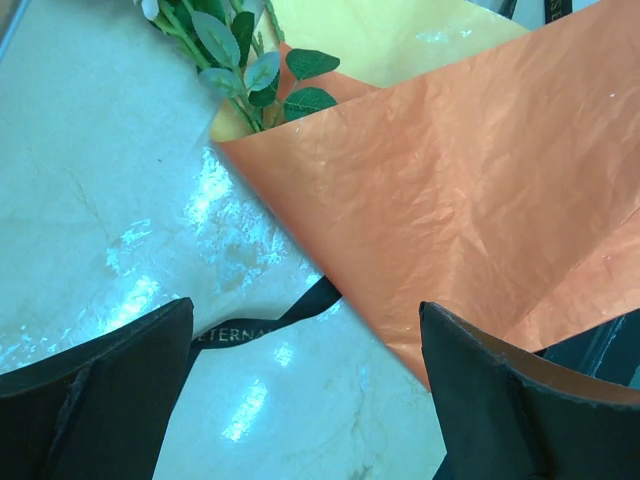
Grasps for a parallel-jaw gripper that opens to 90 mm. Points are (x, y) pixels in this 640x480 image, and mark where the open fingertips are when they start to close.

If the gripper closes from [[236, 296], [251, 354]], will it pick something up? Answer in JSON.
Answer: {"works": true}

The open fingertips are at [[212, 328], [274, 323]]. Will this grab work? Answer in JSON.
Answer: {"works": false, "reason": "too_narrow"}

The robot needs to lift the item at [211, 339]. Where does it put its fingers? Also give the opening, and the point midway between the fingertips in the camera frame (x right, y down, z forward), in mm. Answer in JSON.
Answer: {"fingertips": [[240, 300], [253, 348]], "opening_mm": 41, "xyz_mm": [-64, 66, 314]}

